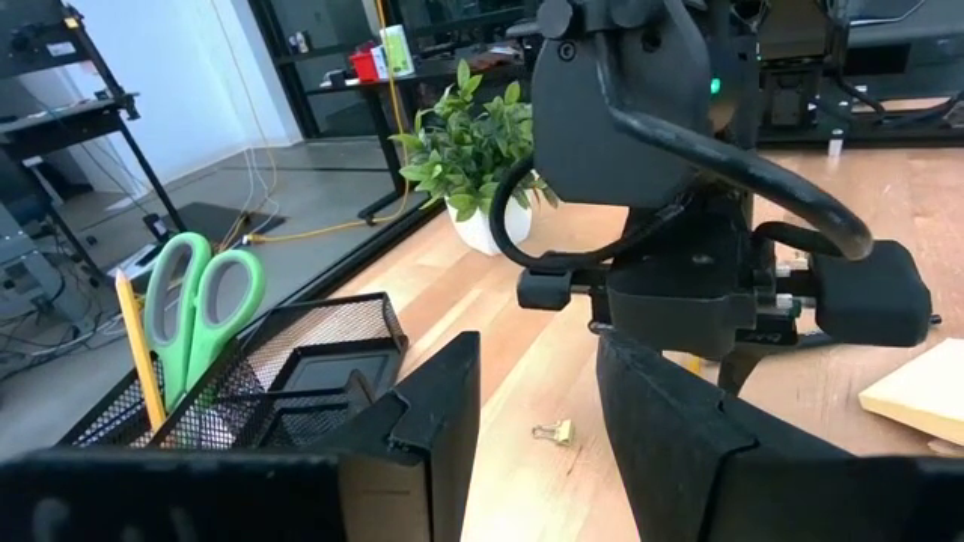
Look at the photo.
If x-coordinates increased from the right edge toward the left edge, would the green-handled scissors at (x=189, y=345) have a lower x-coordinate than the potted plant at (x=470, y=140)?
no

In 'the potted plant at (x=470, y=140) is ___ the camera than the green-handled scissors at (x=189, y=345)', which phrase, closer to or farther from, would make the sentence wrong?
closer to

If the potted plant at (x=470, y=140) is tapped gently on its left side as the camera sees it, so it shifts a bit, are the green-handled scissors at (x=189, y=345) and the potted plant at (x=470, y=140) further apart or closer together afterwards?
further apart

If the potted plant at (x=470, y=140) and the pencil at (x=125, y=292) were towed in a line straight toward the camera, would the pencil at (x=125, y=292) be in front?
yes

